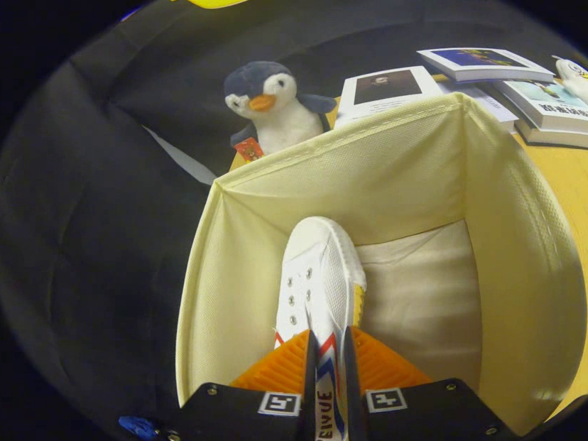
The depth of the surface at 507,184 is 82 mm.
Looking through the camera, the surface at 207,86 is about 595 mm away.
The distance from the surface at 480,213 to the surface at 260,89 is 298 mm.
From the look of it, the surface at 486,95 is 234 mm from the camera.
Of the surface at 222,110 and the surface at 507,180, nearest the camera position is the surface at 507,180.
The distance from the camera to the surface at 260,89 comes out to 262 mm.
